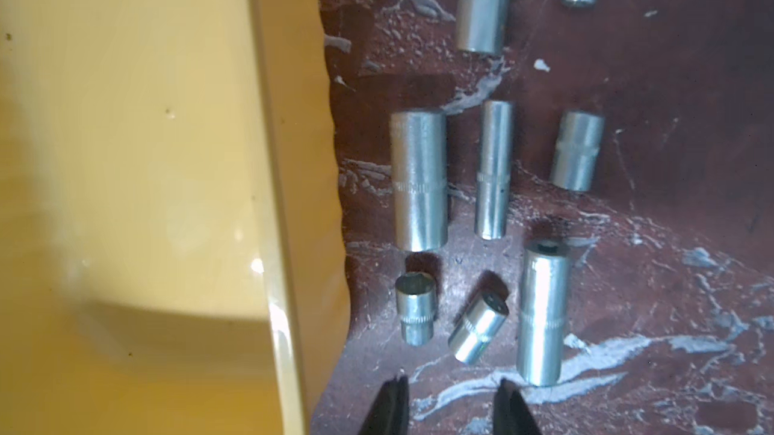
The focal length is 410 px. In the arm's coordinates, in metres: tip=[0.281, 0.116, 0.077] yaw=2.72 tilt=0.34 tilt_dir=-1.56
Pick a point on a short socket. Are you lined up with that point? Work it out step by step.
Short socket: pixel (582, 126)
Spot straight below the gripper: (474, 275)
Offset right in the image: about 0.036 m
Offset up in the image: about 0.057 m
Image right, in the arm's axes = (cos(yaw), sin(yaw)) = (cos(2.72), sin(2.72)) = (-0.912, 0.409)
Image up, in the arm's axes = (-sin(yaw), cos(yaw)) = (-0.409, -0.912)
Move = offset right * image right + offset up * image up = 0.036 * (-0.912, 0.409) + 0.057 * (-0.409, -0.912) = (-0.056, -0.037) m
Target = tip + move = (0.281, 0.116) + (-0.056, -0.037) = (0.225, 0.079) m
Length of the move = sqrt((-0.056)^2 + (-0.037)^2) = 0.067 m
Lined up (within 0.02 m)? 0.067 >= 0.02, so no
